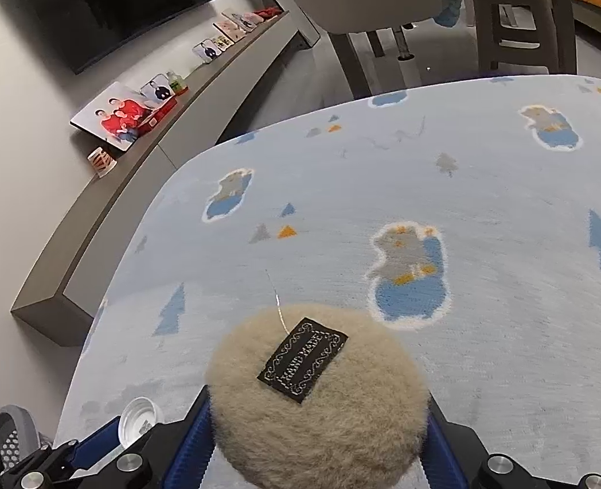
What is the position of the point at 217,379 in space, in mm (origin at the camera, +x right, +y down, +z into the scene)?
(-26, 41, 102)

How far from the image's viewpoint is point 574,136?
25.0cm

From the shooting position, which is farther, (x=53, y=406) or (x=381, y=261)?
(x=53, y=406)

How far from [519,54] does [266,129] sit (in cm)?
107.6

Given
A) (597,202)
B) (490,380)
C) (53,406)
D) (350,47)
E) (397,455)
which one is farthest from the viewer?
(350,47)

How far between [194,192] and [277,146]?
118 mm

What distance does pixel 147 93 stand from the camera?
1203 millimetres

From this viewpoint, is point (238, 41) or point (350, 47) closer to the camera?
point (350, 47)

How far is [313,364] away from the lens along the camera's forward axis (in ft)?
0.313

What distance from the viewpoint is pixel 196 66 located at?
1.674 m

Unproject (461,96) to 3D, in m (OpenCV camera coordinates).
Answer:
(0.182, -0.182, 0.358)

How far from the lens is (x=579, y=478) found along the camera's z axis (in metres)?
0.099

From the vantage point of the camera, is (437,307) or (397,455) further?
(437,307)

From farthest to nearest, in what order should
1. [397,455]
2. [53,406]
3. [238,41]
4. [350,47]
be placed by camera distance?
[238,41]
[350,47]
[53,406]
[397,455]

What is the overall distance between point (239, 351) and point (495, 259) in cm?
17.7

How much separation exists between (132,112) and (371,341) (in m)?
1.293

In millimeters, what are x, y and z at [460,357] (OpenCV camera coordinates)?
(88, 59, 171)

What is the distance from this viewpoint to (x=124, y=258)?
1.335ft

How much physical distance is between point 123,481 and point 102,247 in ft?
2.618

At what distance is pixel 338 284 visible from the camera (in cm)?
24.0

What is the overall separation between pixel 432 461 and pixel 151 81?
5.017 feet

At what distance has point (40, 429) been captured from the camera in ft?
2.227

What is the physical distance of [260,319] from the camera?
11.0 cm
